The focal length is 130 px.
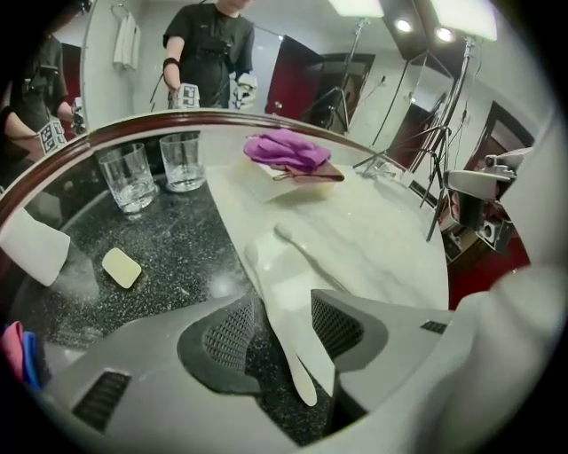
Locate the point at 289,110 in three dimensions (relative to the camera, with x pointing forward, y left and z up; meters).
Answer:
(1.405, -0.114, 1.470)

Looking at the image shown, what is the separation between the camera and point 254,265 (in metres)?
0.15

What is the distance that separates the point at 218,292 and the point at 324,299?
0.10 meters

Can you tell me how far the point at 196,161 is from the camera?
0.21 metres

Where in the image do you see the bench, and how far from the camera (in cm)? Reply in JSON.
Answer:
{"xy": [381, 243], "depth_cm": 24.4}

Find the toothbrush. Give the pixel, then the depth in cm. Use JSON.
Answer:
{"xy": [283, 333], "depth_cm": 10.8}

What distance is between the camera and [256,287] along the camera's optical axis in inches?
5.34

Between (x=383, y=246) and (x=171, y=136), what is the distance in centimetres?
46.8

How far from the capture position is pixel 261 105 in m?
1.26

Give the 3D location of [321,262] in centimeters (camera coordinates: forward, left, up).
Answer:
(18.0, -5.8, -5.3)

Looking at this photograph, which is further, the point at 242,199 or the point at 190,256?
the point at 242,199

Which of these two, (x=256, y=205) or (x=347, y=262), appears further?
(x=256, y=205)

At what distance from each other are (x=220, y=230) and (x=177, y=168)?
140 mm

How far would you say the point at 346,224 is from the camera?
258 mm

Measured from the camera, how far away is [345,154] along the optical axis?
0.55 m

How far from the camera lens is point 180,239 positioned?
0.492ft

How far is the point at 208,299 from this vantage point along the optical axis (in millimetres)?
114

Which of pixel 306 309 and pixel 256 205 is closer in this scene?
pixel 306 309

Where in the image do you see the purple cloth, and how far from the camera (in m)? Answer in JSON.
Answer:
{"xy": [286, 151], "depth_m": 0.237}

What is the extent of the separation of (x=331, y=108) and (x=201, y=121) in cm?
84.6
